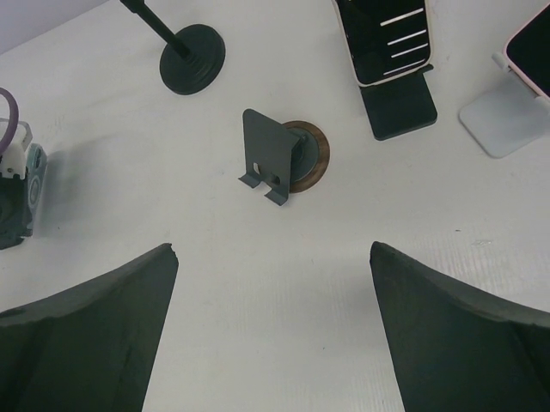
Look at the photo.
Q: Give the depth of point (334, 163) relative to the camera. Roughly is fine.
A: 16 in.
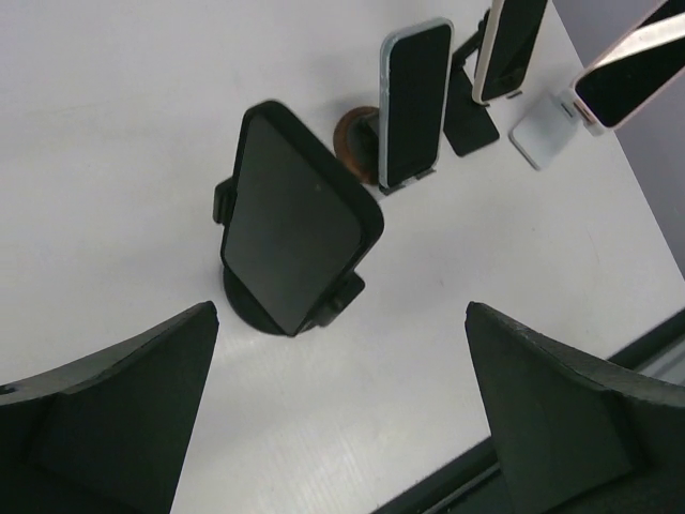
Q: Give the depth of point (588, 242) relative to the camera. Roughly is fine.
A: 21 in.
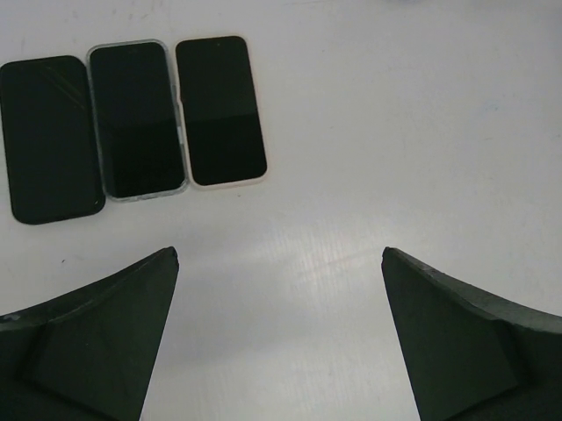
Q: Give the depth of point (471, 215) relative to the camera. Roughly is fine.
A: 14 in.
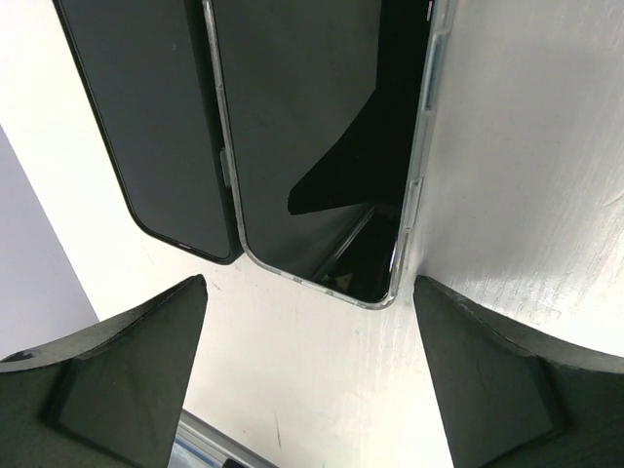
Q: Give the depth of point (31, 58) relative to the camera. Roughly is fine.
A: 8 in.
